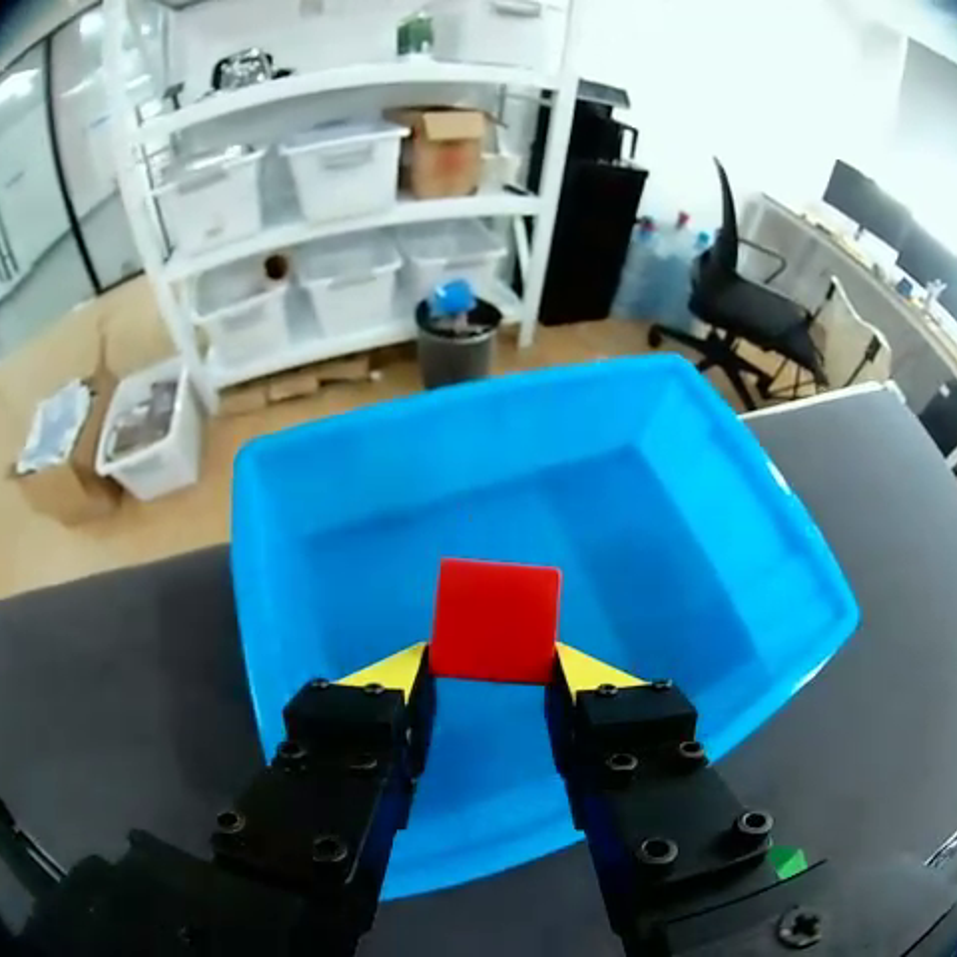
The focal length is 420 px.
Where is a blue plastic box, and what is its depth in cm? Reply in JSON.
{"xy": [613, 473], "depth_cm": 24.5}
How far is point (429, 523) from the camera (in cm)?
21.4
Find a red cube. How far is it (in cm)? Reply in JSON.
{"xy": [497, 613], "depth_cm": 11.4}
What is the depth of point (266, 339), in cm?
107.8
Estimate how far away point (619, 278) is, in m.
1.451
